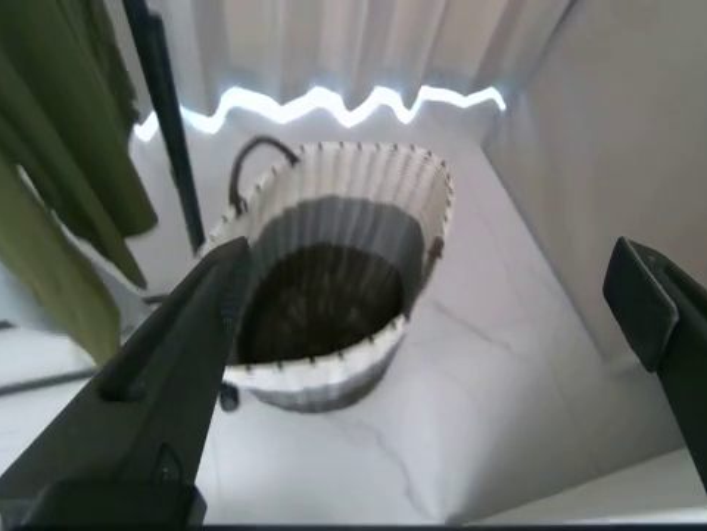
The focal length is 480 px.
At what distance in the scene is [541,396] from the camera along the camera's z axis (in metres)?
1.152

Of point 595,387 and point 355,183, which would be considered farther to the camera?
point 595,387

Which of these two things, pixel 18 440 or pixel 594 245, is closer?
pixel 18 440

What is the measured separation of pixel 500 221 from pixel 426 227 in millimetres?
528

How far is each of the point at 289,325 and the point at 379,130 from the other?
744mm

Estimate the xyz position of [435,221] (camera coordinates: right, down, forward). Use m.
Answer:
(0.154, -0.082, 0.880)

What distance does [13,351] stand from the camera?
1.037 m

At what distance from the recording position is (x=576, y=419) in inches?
44.70

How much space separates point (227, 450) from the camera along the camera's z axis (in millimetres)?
998

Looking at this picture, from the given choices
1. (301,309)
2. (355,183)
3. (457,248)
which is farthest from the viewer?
(457,248)

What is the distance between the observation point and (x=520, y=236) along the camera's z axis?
1.379m

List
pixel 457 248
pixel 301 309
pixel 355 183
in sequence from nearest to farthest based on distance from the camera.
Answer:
pixel 355 183 → pixel 301 309 → pixel 457 248

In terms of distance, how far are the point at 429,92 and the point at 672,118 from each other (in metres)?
0.812

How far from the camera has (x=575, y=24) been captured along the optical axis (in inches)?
47.96

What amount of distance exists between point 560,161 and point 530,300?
0.398 meters

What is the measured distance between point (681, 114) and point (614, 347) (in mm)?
582

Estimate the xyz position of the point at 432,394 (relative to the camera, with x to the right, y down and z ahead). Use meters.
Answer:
(0.188, 0.304, 1.112)

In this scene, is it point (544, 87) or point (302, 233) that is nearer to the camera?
point (302, 233)

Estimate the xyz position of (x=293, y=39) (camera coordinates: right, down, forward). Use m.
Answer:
(-0.163, -0.631, 1.340)

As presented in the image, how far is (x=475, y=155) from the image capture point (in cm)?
151.0

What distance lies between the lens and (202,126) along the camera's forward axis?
4.731 ft

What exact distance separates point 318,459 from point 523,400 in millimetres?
513

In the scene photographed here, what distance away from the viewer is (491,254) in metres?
1.329
